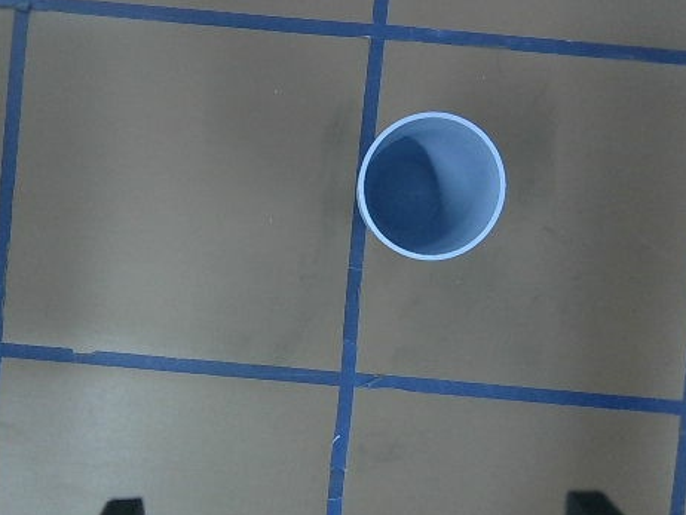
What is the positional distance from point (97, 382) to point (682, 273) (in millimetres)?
411

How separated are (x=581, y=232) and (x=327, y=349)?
19.2 centimetres

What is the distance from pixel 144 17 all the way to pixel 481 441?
14.67 inches

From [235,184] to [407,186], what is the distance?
0.387 feet

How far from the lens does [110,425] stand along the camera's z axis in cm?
47.1

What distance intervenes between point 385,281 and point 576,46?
0.205 metres

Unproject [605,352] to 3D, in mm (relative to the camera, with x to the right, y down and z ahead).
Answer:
(181, 66, 489)

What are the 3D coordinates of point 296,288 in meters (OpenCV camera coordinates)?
(-0.032, 0.022, 0.475)

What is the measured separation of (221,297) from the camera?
473 mm

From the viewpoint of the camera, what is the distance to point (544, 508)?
0.490 meters

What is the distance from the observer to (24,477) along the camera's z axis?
0.469 meters

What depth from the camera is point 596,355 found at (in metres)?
0.489

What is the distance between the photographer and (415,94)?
0.476m

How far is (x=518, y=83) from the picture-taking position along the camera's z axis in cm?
47.9

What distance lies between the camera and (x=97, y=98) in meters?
0.463

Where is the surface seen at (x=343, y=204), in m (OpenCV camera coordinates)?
(0.000, -0.037, 0.476)

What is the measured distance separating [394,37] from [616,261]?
217 millimetres

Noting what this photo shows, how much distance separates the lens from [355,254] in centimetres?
47.7
